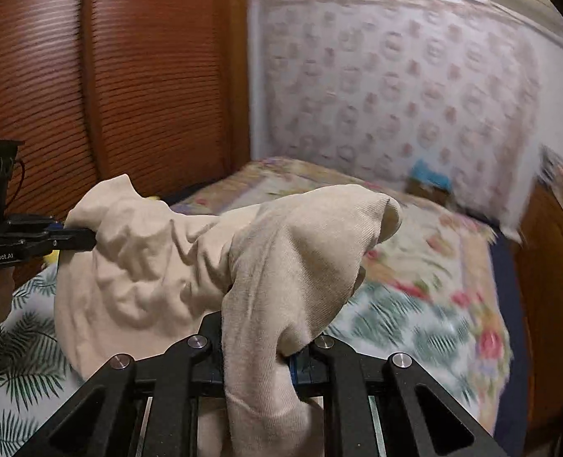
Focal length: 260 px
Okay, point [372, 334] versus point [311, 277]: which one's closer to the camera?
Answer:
Point [311, 277]
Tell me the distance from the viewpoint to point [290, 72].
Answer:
180.7 cm
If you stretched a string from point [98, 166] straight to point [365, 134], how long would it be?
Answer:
174.0 cm
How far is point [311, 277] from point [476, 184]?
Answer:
200.2 cm
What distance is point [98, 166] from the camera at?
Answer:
74.1 cm
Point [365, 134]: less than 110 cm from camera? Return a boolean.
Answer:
False
